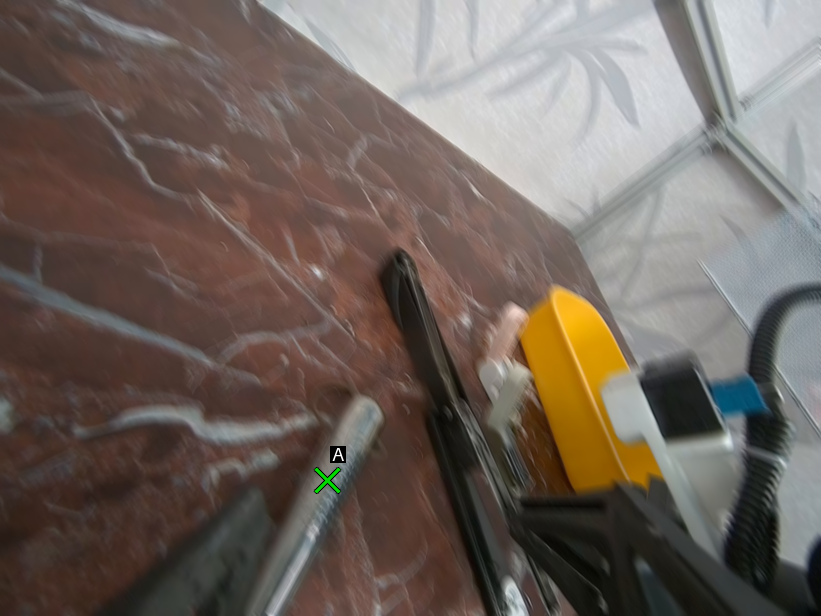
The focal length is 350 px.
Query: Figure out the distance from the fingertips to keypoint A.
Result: 10.4 cm.
